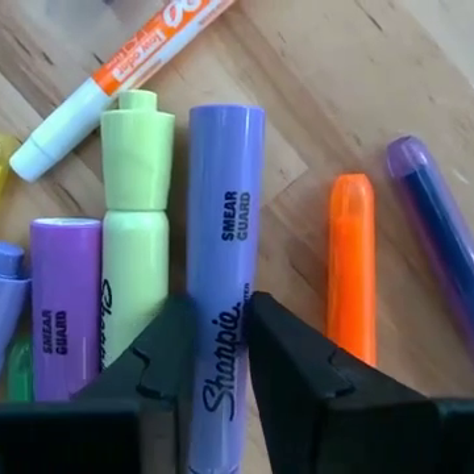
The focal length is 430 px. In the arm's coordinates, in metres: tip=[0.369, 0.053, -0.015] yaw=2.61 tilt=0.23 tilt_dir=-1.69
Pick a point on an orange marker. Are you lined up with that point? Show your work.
Orange marker: at (349, 263)
Spot straight below the gripper: (224, 310)
Gap right in the image ≈ 0.027 m
Gap up in the image ≈ 0.016 m
Image right, in the arm's axes = (cos(yaw), sin(yaw)) = (cos(2.61), sin(2.61)) = (-0.862, 0.507)
Image up, in the arm's axes = (-sin(yaw), cos(yaw)) = (-0.507, -0.862)
Move = gap right × image right + gap up × image up = 0.027 × (-0.862, 0.507) + 0.016 × (-0.507, -0.862) = (-0.031, 0.000) m
New position = tip + move = (0.369, 0.053) + (-0.031, 0.000) = (0.338, 0.053) m
Distance to move = √((-0.031)² + 0.000²) = 0.031 m
Lined up (within 0.02 m)? 0.031 ≥ 0.02, so no
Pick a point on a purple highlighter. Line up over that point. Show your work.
Purple highlighter: at (224, 211)
Spot straight below the gripper: (224, 310)
Gap right in the image ≈ 0.000 m
Gap up in the image ≈ 0.027 m
Image right, in the arm's axes = (cos(yaw), sin(yaw)) = (cos(2.61), sin(2.61)) = (-0.862, 0.507)
Image up, in the arm's axes = (-sin(yaw), cos(yaw)) = (-0.507, -0.862)
Move = gap right × image right + gap up × image up = 0.000 × (-0.862, 0.507) + 0.027 × (-0.507, -0.862) = (-0.014, -0.023) m
New position = tip + move = (0.369, 0.053) + (-0.014, -0.023) = (0.355, 0.030) m
Distance to move = √((-0.014)² + (-0.023)²) = 0.027 m
Lined up already (within 0.02 m)? 0.027 ≥ 0.02, so no
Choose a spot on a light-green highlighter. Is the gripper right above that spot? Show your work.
Light-green highlighter: at (136, 224)
Spot straight below the gripper: (224, 310)
Gap right in the image ≈ -0.017 m
Gap up in the image ≈ 0.025 m
Image right, in the arm's axes = (cos(yaw), sin(yaw)) = (cos(2.61), sin(2.61)) = (-0.862, 0.507)
Image up, in the arm's axes = (-sin(yaw), cos(yaw)) = (-0.507, -0.862)
Move = gap right × image right + gap up × image up = -0.017 × (-0.862, 0.507) + 0.025 × (-0.507, -0.862) = (0.002, -0.030) m
New position = tip + move = (0.369, 0.053) + (0.002, -0.030) = (0.371, 0.023) m
Distance to move = √(0.002² + (-0.030)²) = 0.030 m
Lined up (within 0.02 m)? 0.030 ≥ 0.02, so no
